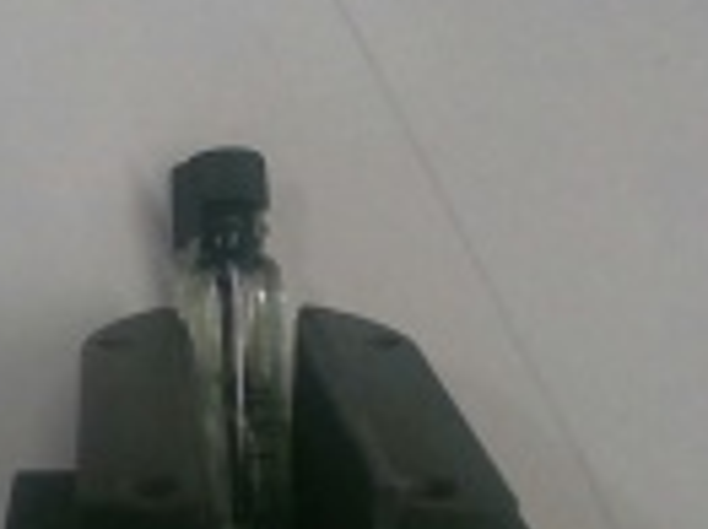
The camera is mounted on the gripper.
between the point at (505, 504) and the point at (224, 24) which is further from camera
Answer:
the point at (224, 24)
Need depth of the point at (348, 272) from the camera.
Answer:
4.6 inches
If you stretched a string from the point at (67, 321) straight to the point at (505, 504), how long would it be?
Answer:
2.0 inches
